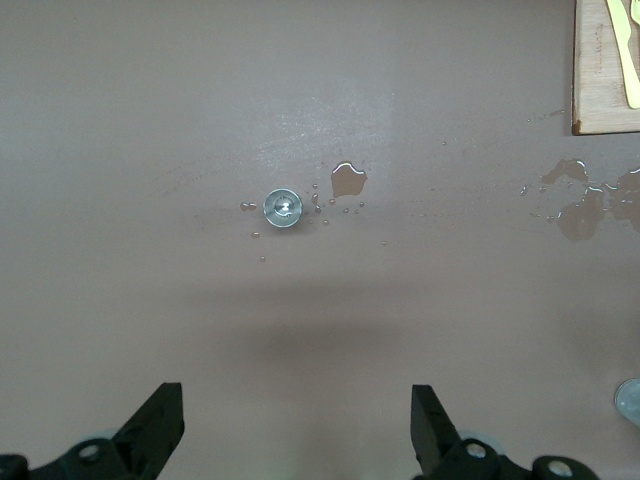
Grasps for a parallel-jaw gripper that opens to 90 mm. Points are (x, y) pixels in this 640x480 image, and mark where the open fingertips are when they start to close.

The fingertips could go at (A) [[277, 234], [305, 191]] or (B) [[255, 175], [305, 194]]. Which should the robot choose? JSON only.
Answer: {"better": "A", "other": "slips"}

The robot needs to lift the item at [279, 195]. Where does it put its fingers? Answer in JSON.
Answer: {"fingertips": [[271, 227], [300, 191]]}

